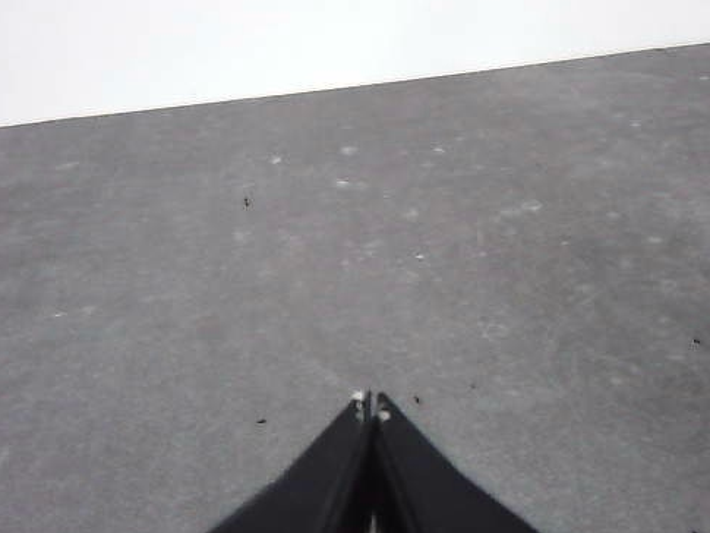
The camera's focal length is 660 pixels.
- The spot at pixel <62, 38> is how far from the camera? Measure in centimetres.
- 68.0 cm
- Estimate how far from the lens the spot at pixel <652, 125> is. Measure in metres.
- 0.592 m
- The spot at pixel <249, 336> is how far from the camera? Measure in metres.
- 0.364 m
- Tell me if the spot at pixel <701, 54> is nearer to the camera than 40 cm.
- no
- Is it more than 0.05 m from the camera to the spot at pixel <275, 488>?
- yes
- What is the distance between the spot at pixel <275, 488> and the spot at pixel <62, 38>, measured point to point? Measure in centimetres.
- 70.0 cm
